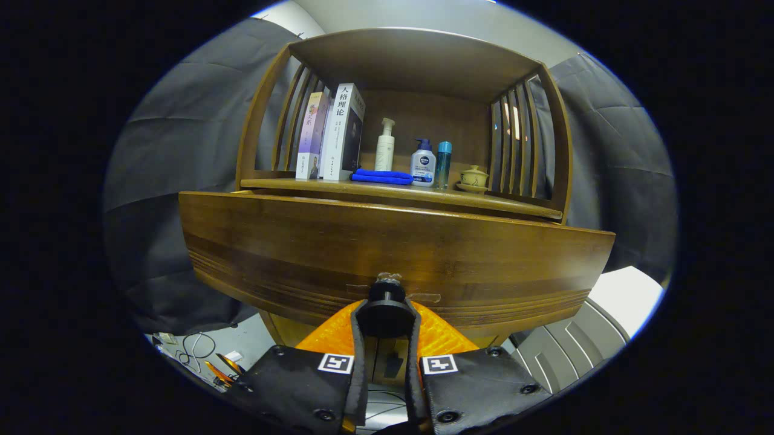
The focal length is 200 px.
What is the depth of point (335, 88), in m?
0.482
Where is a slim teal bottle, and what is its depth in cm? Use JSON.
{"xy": [444, 147], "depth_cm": 48.1}
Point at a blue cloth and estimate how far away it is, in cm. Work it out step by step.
Location: (390, 177)
Opposite edges: (352, 174), (412, 179)
Size in the image = √((412 − 352)² + (179 − 174)²) = 60 px
Actual size ≈ 14.5 cm
Depth = focal length × actual size ÷ size in the image = 200 × 14.5 ÷ 60 = 48.3 cm
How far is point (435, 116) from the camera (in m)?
0.555
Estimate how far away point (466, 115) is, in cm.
54.5
